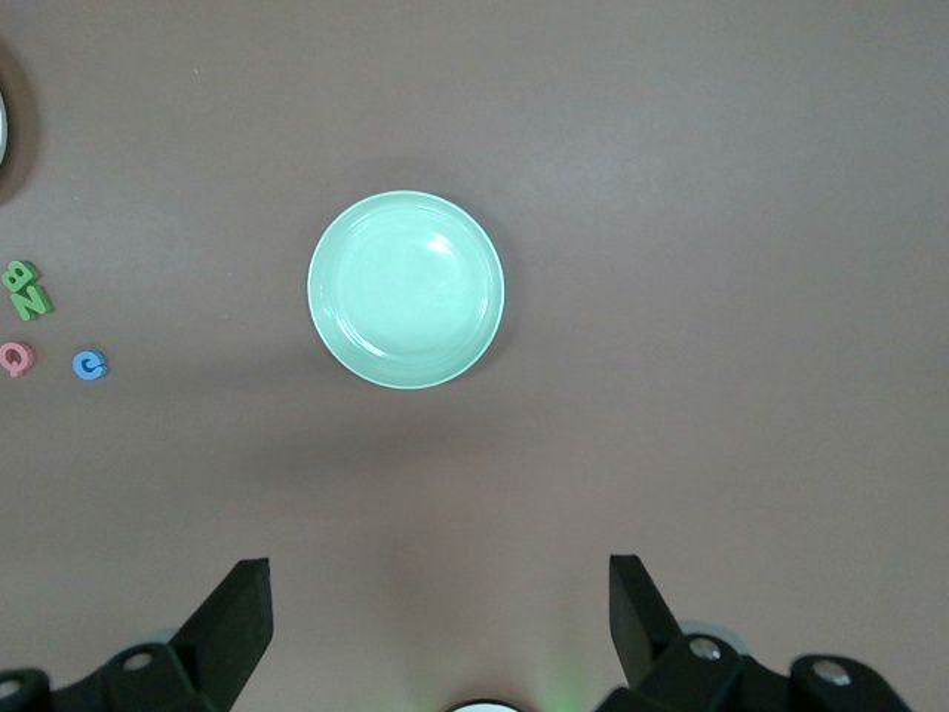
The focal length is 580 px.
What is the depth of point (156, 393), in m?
0.632
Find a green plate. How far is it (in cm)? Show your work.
Pixel: (407, 289)
Endpoints: (406, 190), (406, 389)
Size in the image = 389 − 190 = 199 px
Actual size ≈ 19.9 cm
Distance from the camera = focal length × actual size / size in the image = 580 × 19.9 / 199 = 58.0 cm
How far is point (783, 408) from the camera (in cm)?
60.8
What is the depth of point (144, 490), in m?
0.655
